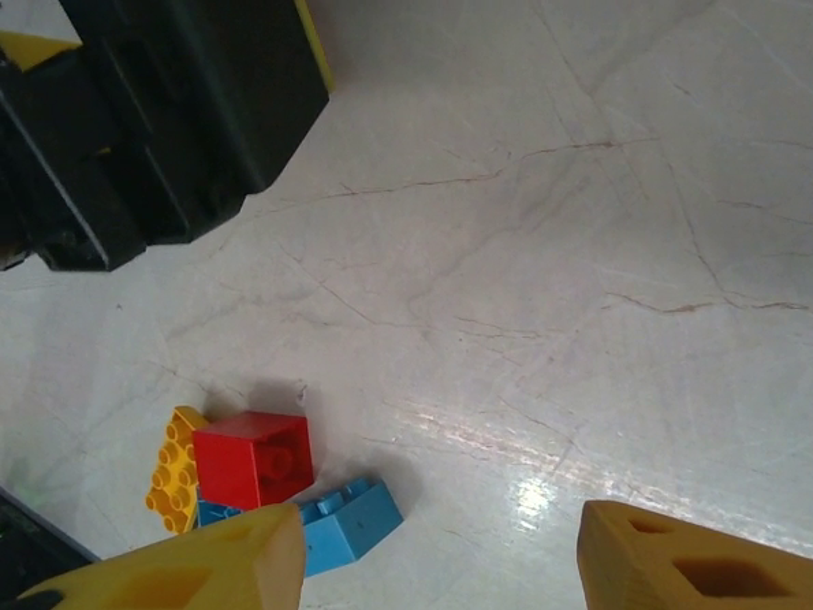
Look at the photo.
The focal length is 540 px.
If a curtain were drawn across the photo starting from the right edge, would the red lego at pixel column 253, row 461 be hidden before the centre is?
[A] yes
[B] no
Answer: B
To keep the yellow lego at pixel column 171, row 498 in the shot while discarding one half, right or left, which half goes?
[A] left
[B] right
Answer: B
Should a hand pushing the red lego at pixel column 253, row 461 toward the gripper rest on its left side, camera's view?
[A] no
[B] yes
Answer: B
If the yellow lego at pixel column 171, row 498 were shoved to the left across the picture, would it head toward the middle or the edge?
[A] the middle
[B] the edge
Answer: B
